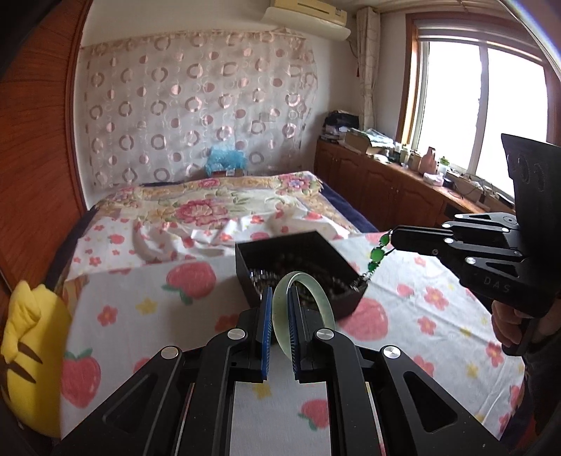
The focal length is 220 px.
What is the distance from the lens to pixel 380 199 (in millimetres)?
1532

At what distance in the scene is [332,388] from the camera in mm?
55

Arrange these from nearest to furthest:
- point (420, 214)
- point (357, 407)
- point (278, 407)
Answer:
1. point (357, 407)
2. point (278, 407)
3. point (420, 214)

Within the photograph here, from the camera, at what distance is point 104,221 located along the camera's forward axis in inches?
30.11

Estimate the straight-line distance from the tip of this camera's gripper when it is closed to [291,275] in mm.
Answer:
17

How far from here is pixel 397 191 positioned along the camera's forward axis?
4.497 ft

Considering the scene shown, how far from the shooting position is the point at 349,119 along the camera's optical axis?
1882 millimetres

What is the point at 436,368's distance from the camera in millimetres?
188

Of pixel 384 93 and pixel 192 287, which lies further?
pixel 384 93

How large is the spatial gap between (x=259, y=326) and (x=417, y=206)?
149.5 cm

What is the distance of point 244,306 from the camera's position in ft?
0.875

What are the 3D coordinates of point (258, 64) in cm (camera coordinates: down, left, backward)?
(-160.1, 20.0, -149.5)

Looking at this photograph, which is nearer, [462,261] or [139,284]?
[462,261]

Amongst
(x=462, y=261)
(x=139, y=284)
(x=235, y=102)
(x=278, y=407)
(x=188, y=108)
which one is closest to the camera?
(x=462, y=261)

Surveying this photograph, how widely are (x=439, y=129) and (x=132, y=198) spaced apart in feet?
7.913

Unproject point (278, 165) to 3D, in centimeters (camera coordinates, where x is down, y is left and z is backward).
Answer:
(-74.5, 1.4, -211.5)

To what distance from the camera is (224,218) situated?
0.985 m

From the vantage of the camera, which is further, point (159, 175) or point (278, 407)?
point (159, 175)

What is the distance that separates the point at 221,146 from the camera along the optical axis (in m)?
1.870

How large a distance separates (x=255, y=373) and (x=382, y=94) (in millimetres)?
2380

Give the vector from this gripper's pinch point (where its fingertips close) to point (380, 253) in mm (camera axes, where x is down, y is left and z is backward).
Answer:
(-22, -88, -44)

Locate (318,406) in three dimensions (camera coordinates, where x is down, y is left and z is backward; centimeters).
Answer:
(16.7, -3.8, -16.4)

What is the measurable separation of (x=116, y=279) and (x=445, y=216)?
150.6 centimetres

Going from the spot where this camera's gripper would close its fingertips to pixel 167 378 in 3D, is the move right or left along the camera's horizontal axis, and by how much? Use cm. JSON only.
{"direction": "left", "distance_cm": 3.6}

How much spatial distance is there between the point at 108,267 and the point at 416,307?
84.7cm

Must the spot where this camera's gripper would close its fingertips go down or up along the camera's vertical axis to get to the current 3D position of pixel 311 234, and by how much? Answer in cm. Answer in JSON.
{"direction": "up", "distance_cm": 4.1}

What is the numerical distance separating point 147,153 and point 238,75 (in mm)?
1086
